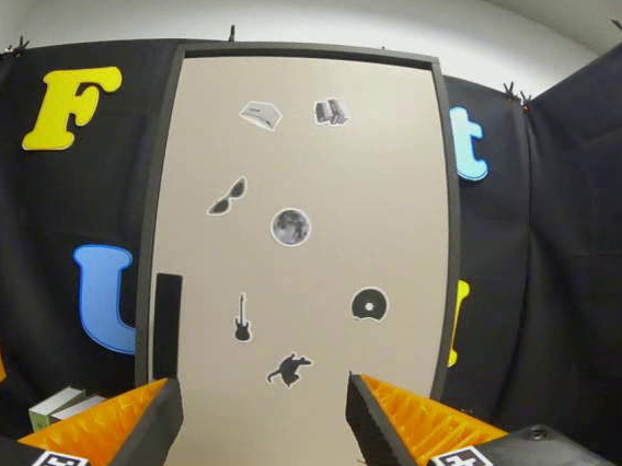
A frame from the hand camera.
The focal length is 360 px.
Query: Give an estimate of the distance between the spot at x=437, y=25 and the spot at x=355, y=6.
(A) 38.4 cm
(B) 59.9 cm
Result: A
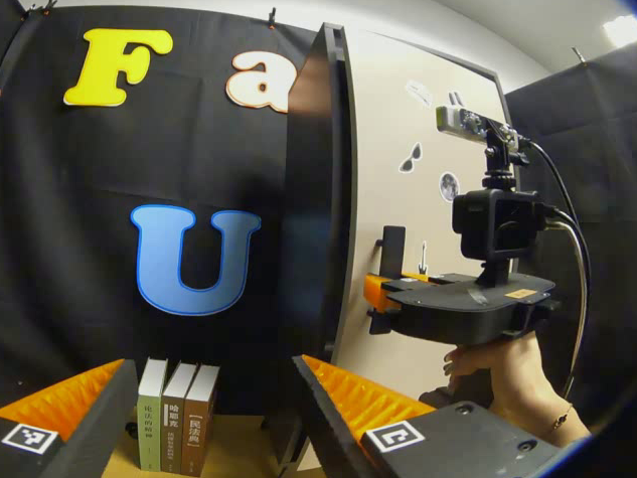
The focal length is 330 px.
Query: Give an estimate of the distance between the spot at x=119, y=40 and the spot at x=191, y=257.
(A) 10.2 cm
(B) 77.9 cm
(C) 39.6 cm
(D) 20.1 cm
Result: B
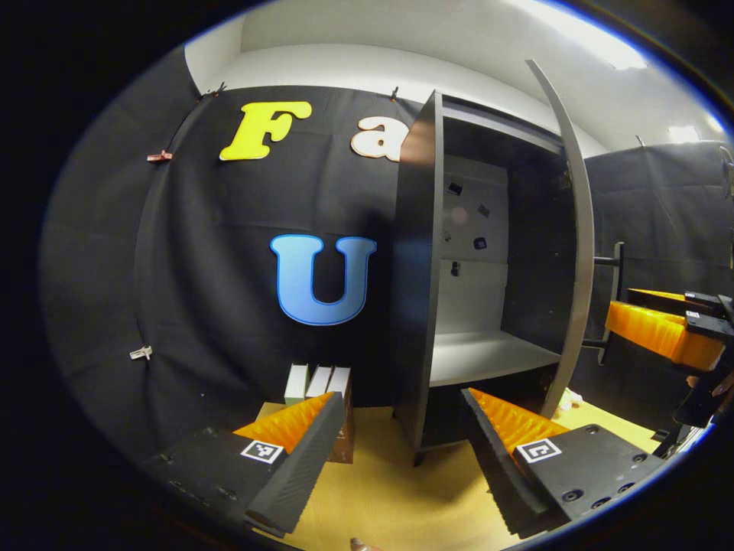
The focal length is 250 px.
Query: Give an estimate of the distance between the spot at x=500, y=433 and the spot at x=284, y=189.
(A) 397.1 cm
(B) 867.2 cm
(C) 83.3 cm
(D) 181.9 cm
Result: C
